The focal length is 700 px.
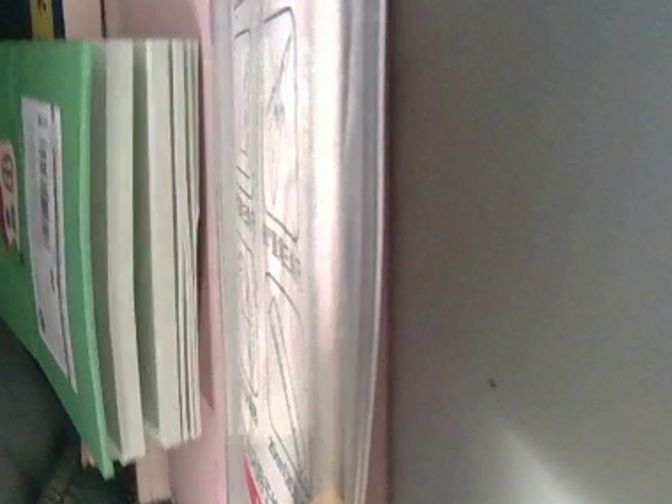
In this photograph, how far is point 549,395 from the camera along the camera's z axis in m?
0.142

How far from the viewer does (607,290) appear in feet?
0.427

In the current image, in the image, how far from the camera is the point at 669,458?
122 mm

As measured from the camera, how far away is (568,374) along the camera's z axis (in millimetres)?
138

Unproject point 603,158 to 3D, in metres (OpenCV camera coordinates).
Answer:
(0.049, -0.017, 0.129)

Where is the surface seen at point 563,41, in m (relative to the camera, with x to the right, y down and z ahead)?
(0.043, -0.040, 0.133)

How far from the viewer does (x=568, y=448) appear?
13.8 centimetres

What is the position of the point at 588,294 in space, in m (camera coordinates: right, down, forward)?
(0.049, 0.008, 0.134)

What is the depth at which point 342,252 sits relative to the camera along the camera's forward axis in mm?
78

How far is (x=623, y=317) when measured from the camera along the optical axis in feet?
0.419

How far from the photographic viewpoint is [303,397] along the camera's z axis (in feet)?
0.270

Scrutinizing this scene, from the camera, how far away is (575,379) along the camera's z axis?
0.137 meters
